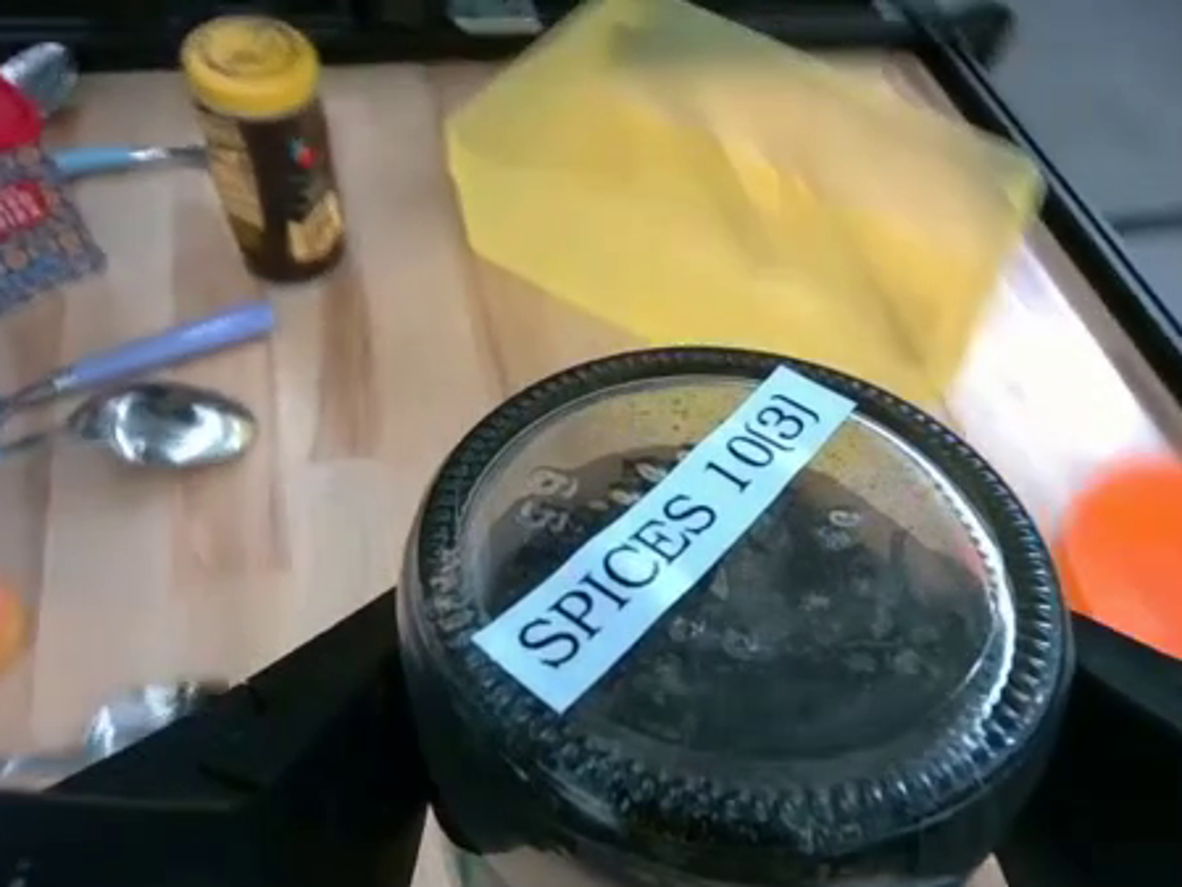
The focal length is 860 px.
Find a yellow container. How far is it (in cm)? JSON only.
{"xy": [709, 185], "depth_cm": 49.7}
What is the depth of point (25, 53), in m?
0.443
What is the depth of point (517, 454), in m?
0.083
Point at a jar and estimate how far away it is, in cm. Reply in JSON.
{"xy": [251, 61], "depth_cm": 32.9}
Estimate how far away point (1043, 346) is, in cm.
46.5
